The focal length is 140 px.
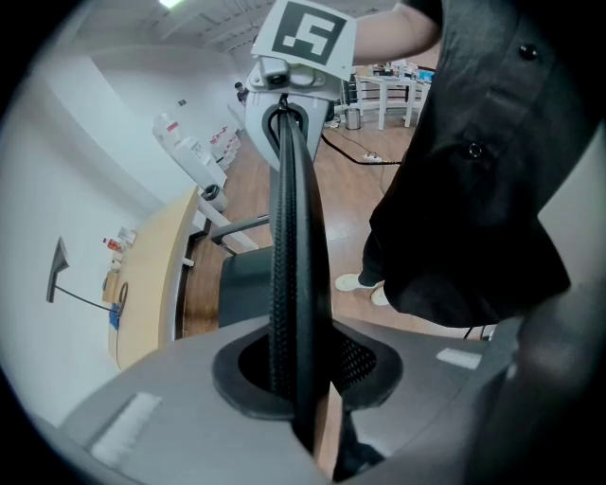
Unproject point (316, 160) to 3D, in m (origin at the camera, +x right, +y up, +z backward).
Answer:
(0.184, 1.026, -1.649)

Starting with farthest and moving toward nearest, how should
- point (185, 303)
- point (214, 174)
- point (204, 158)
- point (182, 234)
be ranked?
point (214, 174)
point (204, 158)
point (185, 303)
point (182, 234)

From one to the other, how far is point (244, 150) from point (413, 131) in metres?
3.034

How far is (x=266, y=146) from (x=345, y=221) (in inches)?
43.74

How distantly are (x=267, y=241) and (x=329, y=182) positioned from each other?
87.8cm

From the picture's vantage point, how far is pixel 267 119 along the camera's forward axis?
12.5 cm

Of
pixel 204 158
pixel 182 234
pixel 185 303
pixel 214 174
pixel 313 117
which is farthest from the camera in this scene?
pixel 214 174

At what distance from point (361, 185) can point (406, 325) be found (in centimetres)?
126.6

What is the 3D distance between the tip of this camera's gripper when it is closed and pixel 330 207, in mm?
1247

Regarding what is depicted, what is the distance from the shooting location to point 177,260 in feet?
1.537

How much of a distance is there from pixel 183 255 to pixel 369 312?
3.710 ft

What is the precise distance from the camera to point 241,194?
5.739 ft

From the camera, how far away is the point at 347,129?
74.33 inches

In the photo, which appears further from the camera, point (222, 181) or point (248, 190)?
point (222, 181)

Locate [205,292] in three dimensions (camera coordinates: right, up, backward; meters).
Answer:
(-0.977, -0.517, -1.237)

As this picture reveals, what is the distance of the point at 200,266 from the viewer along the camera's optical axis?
4.577ft

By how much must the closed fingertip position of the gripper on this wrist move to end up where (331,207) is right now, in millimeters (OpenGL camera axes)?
(265, 363, -1161)

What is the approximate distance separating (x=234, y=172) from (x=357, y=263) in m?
2.295

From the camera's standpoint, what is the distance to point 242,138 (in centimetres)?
284.2

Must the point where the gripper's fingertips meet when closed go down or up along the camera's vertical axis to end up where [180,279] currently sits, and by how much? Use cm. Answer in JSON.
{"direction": "down", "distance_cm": 38.6}

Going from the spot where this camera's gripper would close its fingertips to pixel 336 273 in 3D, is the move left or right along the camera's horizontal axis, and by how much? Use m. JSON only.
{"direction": "right", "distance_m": 0.248}

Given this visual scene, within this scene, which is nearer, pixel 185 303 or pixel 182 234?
pixel 182 234

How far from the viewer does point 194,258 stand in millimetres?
1477

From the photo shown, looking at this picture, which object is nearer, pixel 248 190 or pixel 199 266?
pixel 199 266

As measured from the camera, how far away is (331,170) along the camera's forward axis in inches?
58.70

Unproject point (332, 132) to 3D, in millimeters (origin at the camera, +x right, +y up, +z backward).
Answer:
(491, 1758, -1922)

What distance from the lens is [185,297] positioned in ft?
4.194
